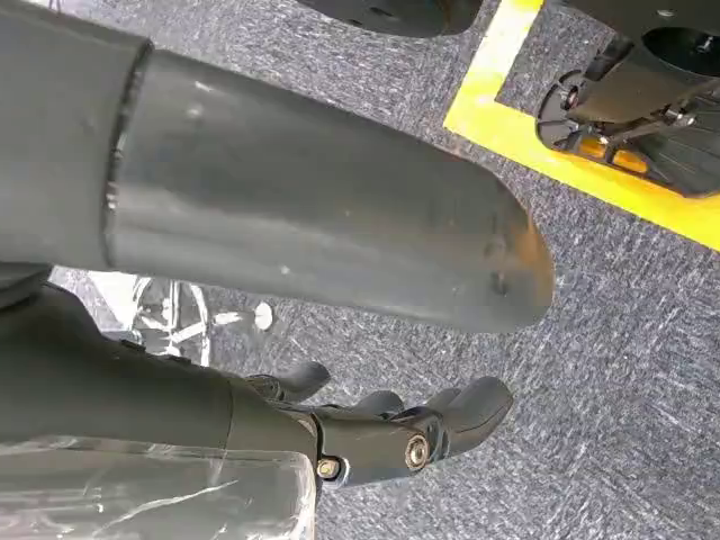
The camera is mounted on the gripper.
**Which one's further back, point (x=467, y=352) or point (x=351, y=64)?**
That would be point (x=351, y=64).

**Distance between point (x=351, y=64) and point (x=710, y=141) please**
Around 56.1 cm.

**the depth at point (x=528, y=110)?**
The camera is 64.4 cm from point (x=528, y=110).

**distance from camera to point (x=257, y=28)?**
Looks like 99.6 cm.

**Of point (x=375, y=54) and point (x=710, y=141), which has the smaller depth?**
point (x=710, y=141)

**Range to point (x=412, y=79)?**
76.0 cm.

